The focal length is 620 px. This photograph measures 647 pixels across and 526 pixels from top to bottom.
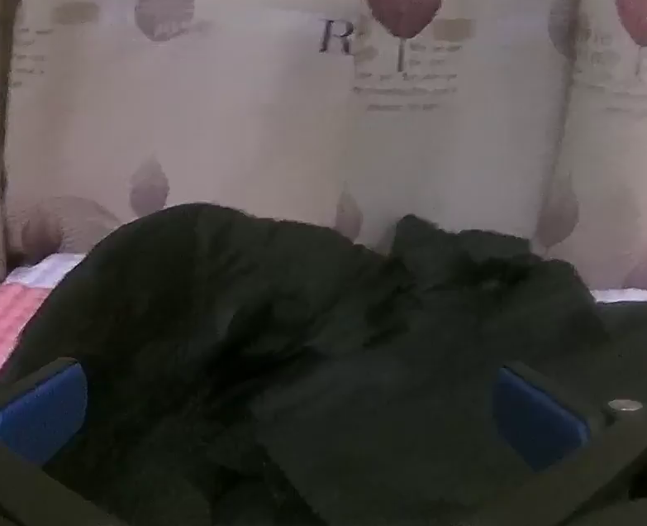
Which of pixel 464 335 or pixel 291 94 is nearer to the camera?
pixel 464 335

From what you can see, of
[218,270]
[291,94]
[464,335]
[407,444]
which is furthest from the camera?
[291,94]

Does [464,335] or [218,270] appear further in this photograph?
[464,335]

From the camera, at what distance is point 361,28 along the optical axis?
1.997ft

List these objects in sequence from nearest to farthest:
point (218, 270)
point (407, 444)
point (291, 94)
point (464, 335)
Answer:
point (407, 444) → point (218, 270) → point (464, 335) → point (291, 94)

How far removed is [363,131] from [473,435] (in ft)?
1.285

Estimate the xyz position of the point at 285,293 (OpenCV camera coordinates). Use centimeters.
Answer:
(-3.0, 2.4, 48.2)

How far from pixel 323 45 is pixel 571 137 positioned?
0.977 feet

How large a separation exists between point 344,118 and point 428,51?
4.94 inches

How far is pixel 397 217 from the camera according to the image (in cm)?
70.4

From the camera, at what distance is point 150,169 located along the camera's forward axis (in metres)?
0.732

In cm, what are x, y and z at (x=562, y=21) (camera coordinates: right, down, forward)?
(27.0, -26.2, 60.8)

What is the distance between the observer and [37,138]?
0.677 metres

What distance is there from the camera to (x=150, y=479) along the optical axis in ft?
1.060

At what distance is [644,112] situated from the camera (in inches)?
23.42

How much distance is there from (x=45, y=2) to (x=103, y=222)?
0.955ft

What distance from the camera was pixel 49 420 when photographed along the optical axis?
0.358 feet

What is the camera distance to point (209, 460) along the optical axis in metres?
0.348

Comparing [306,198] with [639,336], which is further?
[306,198]

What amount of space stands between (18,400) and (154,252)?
31.4cm

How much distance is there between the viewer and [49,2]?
60.5 cm

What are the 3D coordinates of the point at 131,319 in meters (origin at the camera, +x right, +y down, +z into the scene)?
(-0.121, 0.037, 0.374)

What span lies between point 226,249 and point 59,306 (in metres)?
0.145
